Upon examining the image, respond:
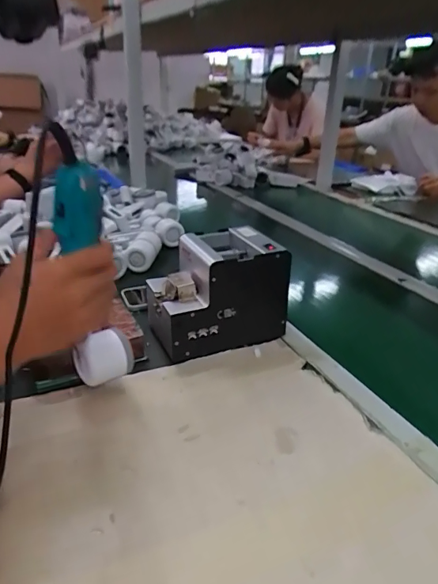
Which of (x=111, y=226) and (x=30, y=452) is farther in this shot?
(x=111, y=226)

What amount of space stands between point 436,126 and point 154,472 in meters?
1.51

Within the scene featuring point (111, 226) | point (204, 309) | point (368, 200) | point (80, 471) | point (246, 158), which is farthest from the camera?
point (246, 158)

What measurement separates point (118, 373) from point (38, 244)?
18.2 cm

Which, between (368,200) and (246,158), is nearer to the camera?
(368,200)

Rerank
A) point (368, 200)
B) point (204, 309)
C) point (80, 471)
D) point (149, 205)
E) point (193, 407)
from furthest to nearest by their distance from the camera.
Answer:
1. point (368, 200)
2. point (149, 205)
3. point (204, 309)
4. point (193, 407)
5. point (80, 471)

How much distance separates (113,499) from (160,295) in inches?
11.68

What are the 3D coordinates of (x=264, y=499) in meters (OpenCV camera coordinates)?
(0.044, 0.202, 0.440)

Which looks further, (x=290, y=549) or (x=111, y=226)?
(x=111, y=226)

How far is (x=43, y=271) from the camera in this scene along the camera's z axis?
1.333 ft

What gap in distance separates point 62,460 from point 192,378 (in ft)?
0.63

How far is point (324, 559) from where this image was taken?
0.38 m

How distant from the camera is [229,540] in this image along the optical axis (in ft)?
1.31

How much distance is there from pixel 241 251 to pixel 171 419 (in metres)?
0.26

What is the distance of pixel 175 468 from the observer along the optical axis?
0.47 metres

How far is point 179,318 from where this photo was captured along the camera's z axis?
1.969 feet

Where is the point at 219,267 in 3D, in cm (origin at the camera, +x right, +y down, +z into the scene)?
(0.1, -3.3, 59.3)

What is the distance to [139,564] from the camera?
374mm

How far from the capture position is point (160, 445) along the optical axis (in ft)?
1.61

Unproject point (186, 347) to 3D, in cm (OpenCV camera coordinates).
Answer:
(-4.4, 7.7, 62.4)

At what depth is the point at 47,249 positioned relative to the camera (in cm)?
44.5

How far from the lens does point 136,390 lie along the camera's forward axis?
580 millimetres

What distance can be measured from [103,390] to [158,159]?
5.630 ft
